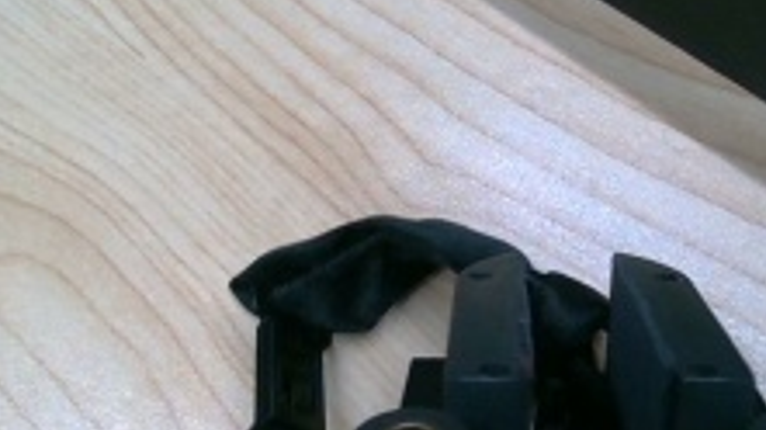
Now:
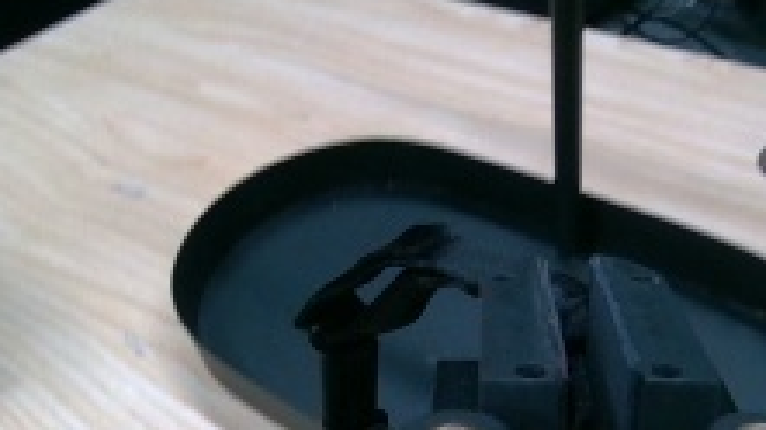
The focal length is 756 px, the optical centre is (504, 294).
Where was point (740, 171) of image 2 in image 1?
out of view
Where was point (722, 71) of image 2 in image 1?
out of view
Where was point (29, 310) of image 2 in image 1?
out of view
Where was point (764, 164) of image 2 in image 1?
out of view
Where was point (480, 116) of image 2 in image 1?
out of view
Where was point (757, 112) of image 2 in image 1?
out of view
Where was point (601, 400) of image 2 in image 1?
on the gripper
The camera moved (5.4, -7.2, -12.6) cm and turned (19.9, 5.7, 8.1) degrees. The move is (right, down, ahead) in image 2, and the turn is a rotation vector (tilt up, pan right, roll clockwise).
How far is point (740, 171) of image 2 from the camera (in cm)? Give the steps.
Same point in image 1: out of view, so can't triangulate
Depth ≈ 39.4 cm
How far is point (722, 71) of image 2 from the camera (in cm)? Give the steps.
Same point in image 1: out of view, so can't triangulate
Depth ≈ 46.4 cm
